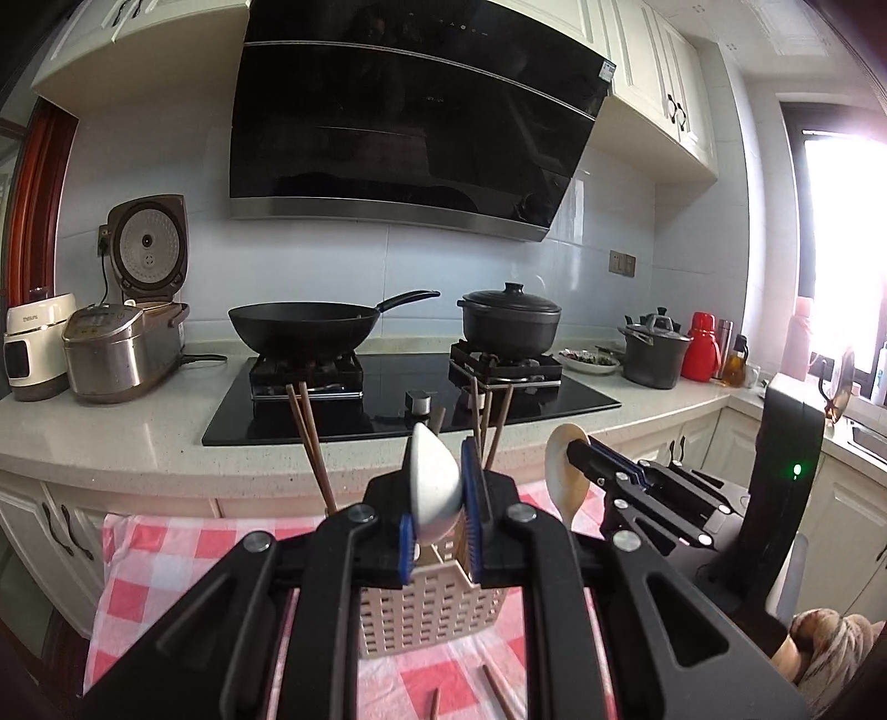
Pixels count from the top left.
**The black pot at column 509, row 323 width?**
Looks like 22.6 centimeters.

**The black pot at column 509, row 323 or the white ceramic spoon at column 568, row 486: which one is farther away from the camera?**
The black pot, I'd say.

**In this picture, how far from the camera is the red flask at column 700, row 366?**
Depth: 92.8 centimeters.

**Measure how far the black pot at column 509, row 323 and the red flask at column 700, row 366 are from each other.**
Approximately 78.2 centimeters.

